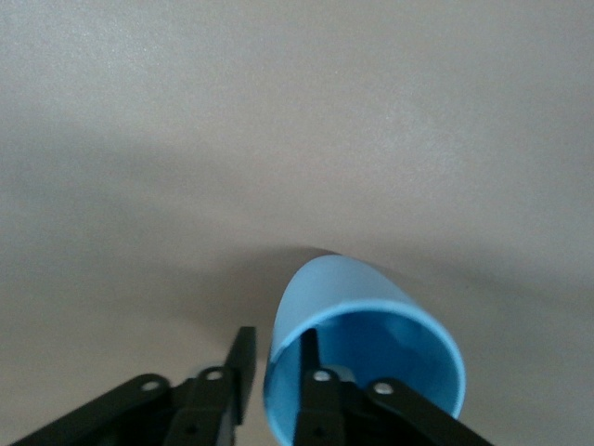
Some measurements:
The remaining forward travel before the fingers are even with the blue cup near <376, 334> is 5 centimeters.
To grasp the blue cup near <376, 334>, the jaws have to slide right.
